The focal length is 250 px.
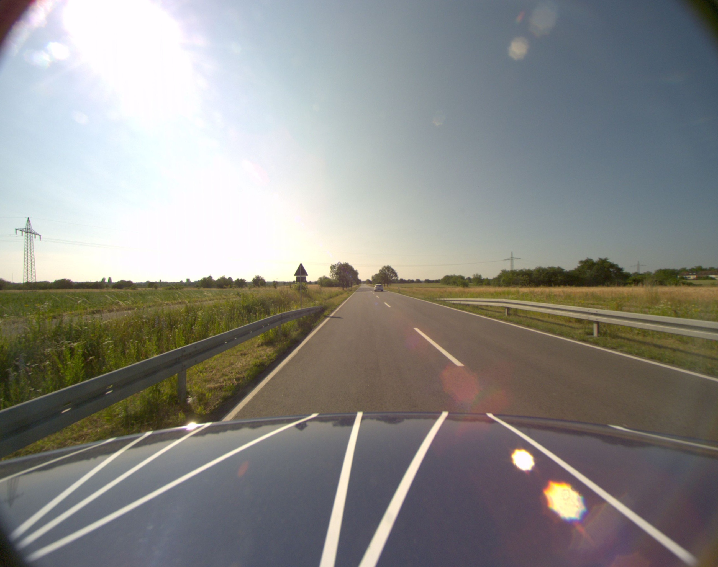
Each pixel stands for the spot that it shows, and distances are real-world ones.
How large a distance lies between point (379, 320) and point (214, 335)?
639 centimetres

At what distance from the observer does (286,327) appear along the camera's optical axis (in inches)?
332

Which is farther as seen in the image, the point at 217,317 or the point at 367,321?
the point at 367,321

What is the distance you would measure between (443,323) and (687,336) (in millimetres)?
6042

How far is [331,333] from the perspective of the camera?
29.0ft

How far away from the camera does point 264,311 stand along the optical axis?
39.2ft

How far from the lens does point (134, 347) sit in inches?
206

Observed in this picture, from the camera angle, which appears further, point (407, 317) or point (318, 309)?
point (318, 309)

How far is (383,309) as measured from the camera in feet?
50.5

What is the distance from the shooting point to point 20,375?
12.3 ft

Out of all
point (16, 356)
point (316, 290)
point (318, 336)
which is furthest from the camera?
point (316, 290)

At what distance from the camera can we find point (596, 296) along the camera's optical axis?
1514 cm

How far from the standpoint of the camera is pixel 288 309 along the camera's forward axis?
1554 centimetres

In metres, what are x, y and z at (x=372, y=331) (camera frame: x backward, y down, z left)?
(-8.80, 1.57, -0.41)

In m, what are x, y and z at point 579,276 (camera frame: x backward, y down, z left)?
(-69.43, -2.82, -60.19)

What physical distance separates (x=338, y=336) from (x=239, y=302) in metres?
5.99

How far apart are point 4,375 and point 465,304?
609 inches

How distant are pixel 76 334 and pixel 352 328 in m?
7.04

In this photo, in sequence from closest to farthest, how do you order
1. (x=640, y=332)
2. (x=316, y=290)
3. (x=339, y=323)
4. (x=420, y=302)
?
(x=640, y=332) → (x=339, y=323) → (x=420, y=302) → (x=316, y=290)

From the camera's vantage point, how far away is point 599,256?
71.0 m

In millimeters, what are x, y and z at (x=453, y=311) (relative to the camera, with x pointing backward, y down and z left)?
(-13604, 1360, -5038)

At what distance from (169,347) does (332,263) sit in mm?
59472

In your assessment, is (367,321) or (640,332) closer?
(640,332)
